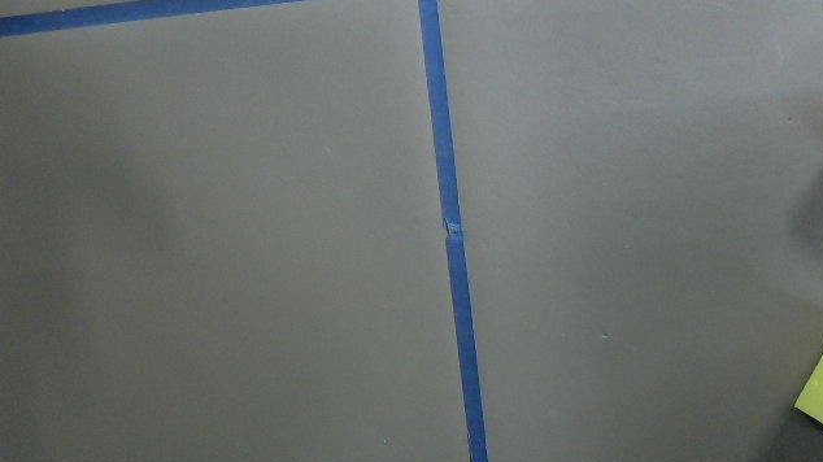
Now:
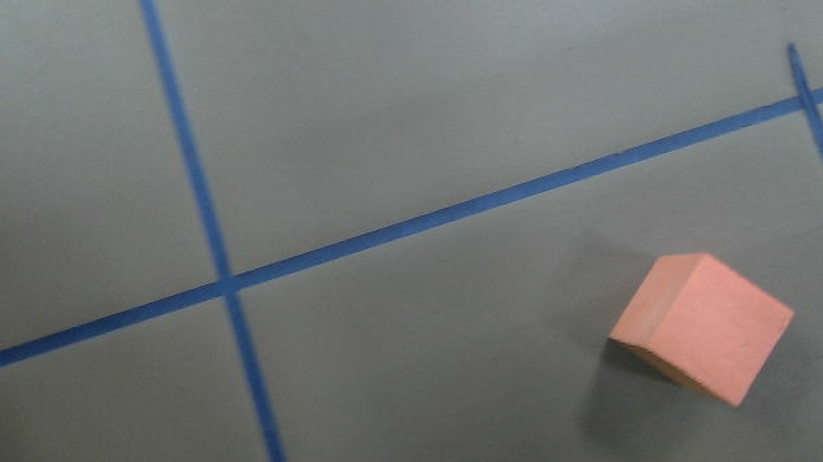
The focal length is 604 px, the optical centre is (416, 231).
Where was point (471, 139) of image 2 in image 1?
out of view
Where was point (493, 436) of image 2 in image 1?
[726, 208]
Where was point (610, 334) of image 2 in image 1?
out of view
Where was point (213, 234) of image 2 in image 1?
out of view
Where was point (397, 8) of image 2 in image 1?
out of view
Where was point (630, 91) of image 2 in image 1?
out of view
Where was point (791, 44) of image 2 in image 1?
out of view
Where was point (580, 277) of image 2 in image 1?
out of view
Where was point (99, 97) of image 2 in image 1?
out of view
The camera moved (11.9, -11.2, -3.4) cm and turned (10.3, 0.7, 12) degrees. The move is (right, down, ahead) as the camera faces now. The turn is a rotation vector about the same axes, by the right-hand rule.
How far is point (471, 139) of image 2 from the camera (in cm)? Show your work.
In image 1: out of view, so can't triangulate
Depth ~ 38.2 cm
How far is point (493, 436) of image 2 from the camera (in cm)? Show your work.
In image 1: (726, 208)
Lens distortion: small
Without the rotation = (726, 208) rotated by (-10.3, -0.7, -12) degrees = (717, 253)
Disparity in x = 717 - 493 = 224 px
Pixels from centre = 717 - 416 = 301 px
Depth = (focal length * move right - pixels from centre * move ahead) / disparity = (604 * 11.9 - 301 * (-3.4)) / 224 = (7187.6 - (-1023.4)) / 224 = 8211 / 224 = 36.7 cm
